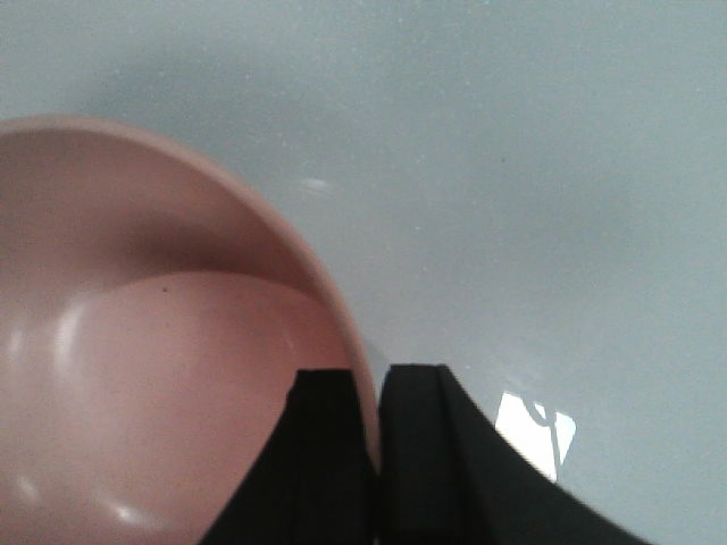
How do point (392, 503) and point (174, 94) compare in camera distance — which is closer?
point (392, 503)

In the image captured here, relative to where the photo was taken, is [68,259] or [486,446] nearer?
[486,446]

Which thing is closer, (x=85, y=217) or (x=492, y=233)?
(x=85, y=217)

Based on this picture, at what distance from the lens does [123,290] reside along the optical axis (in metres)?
0.159

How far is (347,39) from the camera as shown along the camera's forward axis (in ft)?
0.573

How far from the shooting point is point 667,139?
0.543 feet

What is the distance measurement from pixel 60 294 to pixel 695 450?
18.8 centimetres

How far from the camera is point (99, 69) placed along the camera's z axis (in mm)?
184

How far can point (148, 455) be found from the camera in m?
0.158

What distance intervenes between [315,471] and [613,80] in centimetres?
14.5

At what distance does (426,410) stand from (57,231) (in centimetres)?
10.2

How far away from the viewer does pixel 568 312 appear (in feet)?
0.562

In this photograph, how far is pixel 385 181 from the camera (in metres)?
0.174

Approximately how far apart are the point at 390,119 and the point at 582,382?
0.327 feet

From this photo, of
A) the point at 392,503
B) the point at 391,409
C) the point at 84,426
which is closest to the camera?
the point at 392,503

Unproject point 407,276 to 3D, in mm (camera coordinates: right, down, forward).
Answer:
(15, 5, 175)

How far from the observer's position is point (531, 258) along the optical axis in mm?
172

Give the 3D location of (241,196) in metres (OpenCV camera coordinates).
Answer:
(-0.031, -0.017, 0.148)

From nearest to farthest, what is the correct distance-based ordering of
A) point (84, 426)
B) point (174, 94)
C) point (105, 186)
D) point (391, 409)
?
1. point (391, 409)
2. point (105, 186)
3. point (84, 426)
4. point (174, 94)

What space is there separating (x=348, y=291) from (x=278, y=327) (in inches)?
1.08

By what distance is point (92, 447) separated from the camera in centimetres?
15.5

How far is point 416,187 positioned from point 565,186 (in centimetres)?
4.5

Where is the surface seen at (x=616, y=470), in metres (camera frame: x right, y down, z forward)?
(0.078, 0.064, 0.172)
